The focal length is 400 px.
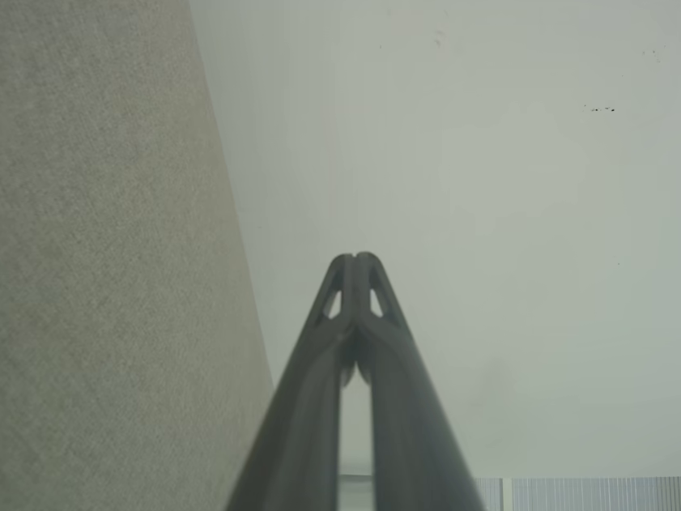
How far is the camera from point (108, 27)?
208mm

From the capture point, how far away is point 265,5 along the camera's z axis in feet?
1.629

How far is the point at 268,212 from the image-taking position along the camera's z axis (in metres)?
0.688

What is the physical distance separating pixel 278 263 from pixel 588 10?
2.035 ft

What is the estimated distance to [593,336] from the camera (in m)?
0.831

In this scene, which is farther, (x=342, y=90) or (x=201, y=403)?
(x=342, y=90)

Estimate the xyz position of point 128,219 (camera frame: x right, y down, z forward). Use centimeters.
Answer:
(-11.9, -2.1, 23.0)

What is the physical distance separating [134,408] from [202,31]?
47.9 cm

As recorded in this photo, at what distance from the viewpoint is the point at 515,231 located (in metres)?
0.693

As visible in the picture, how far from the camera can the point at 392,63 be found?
1.742ft

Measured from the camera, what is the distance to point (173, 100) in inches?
10.99

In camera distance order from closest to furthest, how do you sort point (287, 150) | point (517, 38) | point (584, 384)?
point (517, 38), point (287, 150), point (584, 384)

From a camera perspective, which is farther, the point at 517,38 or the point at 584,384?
the point at 584,384

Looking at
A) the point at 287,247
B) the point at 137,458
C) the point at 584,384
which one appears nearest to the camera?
the point at 137,458

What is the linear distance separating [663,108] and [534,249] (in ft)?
0.987

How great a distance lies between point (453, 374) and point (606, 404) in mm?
353

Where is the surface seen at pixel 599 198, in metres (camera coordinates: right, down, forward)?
(0.445, -0.098, 0.643)

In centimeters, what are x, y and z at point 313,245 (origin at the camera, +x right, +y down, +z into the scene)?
(-4.7, -1.8, 73.0)

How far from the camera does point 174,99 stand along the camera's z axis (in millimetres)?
279

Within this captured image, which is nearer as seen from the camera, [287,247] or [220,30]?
[220,30]

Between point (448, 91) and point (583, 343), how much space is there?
2.153 ft

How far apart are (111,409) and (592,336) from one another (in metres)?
0.913

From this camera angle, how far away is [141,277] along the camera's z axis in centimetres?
24.2
